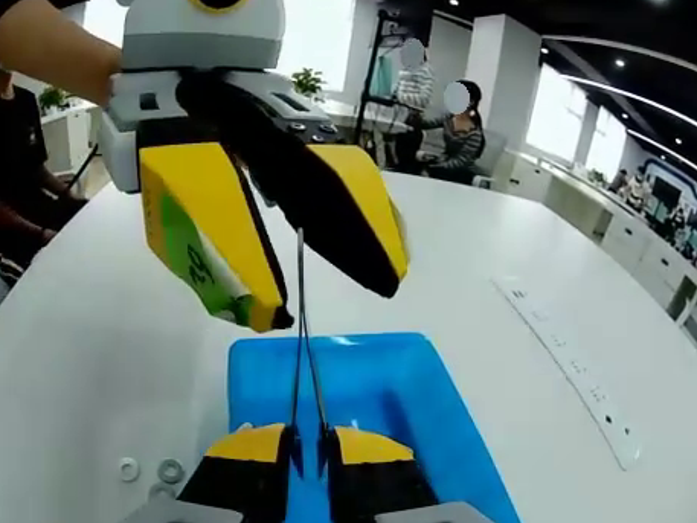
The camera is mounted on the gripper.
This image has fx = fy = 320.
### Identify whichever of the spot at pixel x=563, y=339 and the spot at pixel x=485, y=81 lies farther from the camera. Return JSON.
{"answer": "spot at pixel x=485, y=81"}

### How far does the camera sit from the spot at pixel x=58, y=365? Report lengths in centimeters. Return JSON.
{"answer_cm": 15.6}

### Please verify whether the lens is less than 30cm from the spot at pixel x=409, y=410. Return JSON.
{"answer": true}

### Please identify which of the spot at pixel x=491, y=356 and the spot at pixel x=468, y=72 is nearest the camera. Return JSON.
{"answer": "spot at pixel x=491, y=356"}

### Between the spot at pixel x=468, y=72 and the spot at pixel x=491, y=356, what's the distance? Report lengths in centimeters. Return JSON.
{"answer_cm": 463.7}

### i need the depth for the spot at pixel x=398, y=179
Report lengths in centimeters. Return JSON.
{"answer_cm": 72.4}

